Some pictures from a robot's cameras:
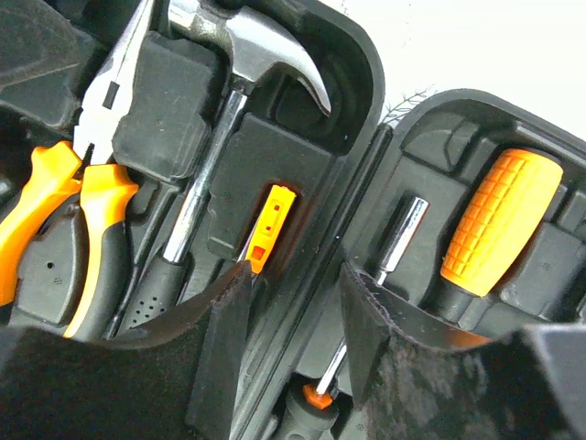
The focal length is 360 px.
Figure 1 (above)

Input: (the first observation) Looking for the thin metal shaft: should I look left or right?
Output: left
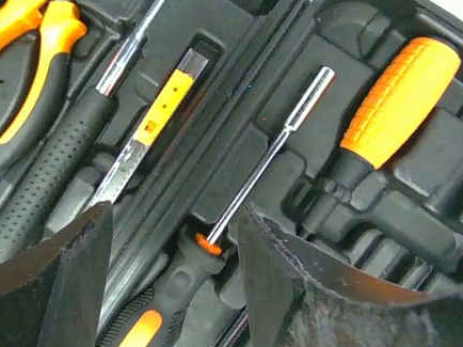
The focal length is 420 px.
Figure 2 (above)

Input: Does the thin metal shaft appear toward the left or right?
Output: right
